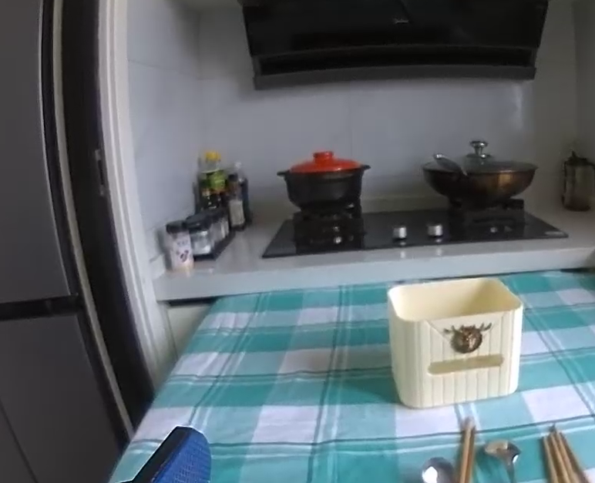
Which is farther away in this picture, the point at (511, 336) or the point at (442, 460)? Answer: point at (511, 336)
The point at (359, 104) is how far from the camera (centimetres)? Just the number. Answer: 149.8
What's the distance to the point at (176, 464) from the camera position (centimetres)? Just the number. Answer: 9.7
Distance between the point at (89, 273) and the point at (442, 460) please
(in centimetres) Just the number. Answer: 86.0
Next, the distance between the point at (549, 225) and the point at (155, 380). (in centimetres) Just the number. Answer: 108.2
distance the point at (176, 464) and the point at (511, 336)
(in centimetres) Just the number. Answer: 52.6
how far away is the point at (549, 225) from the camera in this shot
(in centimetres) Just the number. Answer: 114.7
